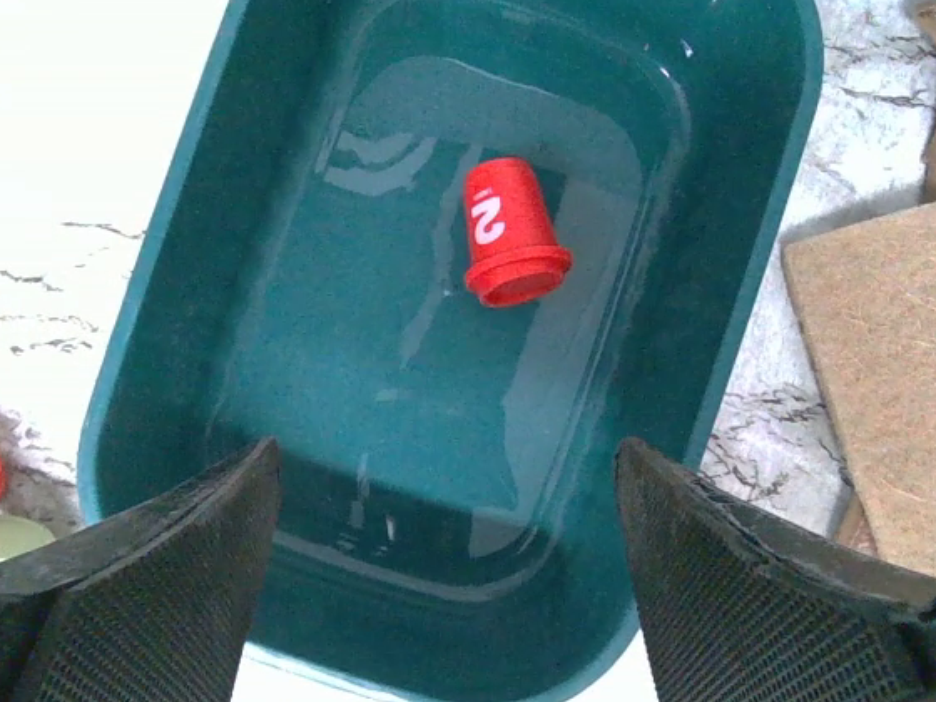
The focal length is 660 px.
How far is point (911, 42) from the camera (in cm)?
25.2
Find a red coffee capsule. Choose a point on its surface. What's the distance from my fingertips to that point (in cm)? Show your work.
Where the fingertips would meet: at (431, 461), depth ≈ 14.9 cm
Red coffee capsule: at (522, 261), depth ≈ 21.2 cm
Ahead = object depth - fingertip depth = 21.2 - 14.9 = 6.3 cm
Right of the fingertips ≈ 2.7 cm
Down from the fingertips ≈ -5.7 cm
Total distance = sqrt(ahead^2 + right^2 + down^2) = sqrt(6.3^2 + 2.7^2 + (-5.7)^2) = 8.9 cm
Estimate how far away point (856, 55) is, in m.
0.251
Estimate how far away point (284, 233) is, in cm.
23.9
